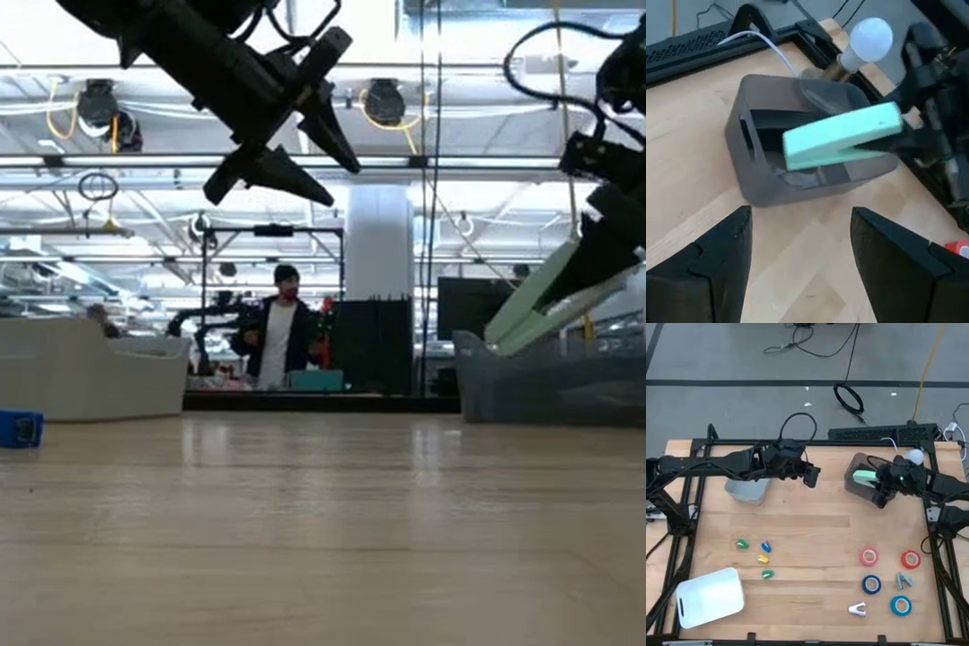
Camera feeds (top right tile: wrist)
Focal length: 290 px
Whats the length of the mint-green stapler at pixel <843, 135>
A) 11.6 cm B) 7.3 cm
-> A)
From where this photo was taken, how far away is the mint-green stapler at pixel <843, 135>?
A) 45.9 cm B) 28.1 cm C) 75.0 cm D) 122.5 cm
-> B)
